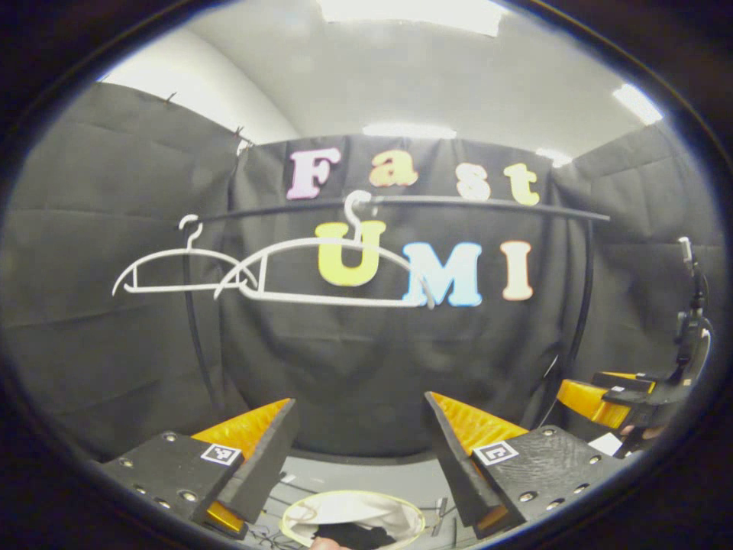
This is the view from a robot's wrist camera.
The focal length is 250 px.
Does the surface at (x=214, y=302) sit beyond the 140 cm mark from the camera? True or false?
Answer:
False
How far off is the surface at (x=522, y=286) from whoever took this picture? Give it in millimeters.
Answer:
It's 822 mm away.
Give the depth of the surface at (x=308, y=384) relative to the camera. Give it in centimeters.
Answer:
Somewhere near 95.7 cm.
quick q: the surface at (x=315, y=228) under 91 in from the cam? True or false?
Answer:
True
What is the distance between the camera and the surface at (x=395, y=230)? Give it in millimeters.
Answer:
Approximately 913 mm.
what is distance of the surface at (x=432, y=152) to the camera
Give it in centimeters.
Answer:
Estimated at 89.5 cm.
